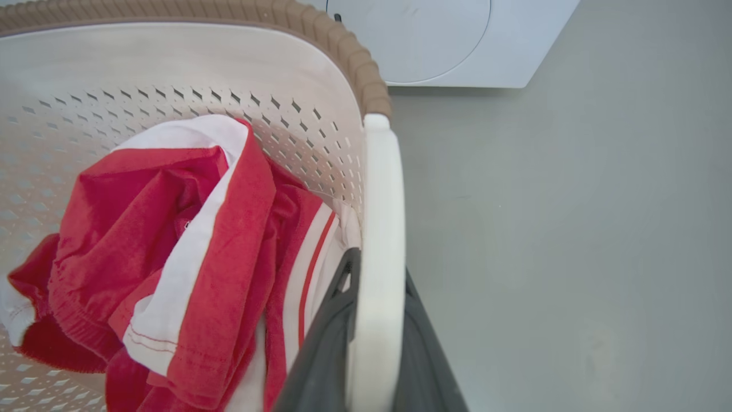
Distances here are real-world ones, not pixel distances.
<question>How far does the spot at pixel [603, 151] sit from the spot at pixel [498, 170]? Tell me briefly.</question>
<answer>About 9.0 cm, straight-line.</answer>
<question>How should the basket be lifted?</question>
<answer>Grip its rim firmly and keep it level.</answer>
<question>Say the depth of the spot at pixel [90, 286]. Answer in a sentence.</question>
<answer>I'd estimate 15.9 cm.</answer>
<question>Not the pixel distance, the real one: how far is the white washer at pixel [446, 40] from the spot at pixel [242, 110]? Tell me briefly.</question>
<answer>Just about 14.6 cm.</answer>
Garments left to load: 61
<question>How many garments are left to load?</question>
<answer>There are 61 garments left to load.</answer>
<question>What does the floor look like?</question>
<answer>The floor is plain, smooth and grey.</answer>
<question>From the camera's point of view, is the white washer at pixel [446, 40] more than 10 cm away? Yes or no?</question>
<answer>yes</answer>
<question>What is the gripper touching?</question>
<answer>The gripper is at the side of the white basket, with its rim between the fingers.</answer>
